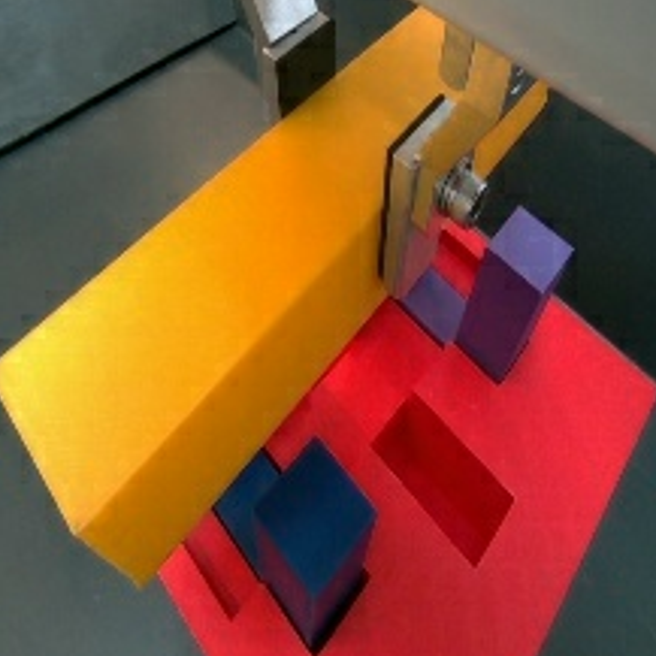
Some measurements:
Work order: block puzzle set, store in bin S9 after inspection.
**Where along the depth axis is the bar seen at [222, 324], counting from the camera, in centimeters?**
Approximately 10 centimeters

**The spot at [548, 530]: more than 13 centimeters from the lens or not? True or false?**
True

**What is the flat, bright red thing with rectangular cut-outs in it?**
A board with slots for blocks

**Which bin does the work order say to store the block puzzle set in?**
The set should be stored in bin S9.

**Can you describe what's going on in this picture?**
A gripper is holding a long yellow-orange block above a red board with rectangular recesses. A dark blue piece and a purple piece stand upright in the board. The surface around it is dark grey.

